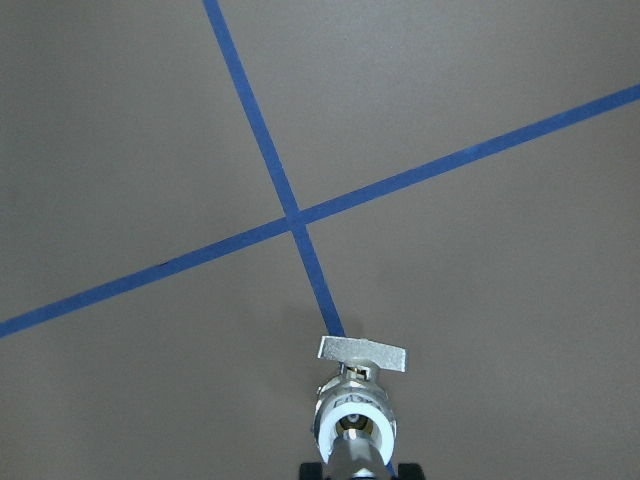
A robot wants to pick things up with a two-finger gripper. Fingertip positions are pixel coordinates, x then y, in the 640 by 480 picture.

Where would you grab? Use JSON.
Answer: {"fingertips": [[358, 387], [361, 315]]}

